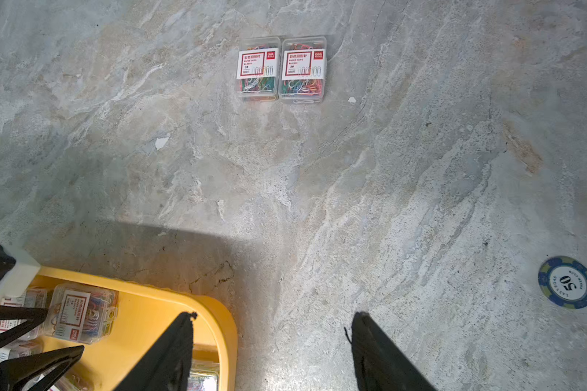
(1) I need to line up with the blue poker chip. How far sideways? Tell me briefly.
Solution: Probably 0.262 metres to the right.
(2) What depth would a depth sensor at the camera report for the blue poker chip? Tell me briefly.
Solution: The blue poker chip sits about 0.221 metres away.
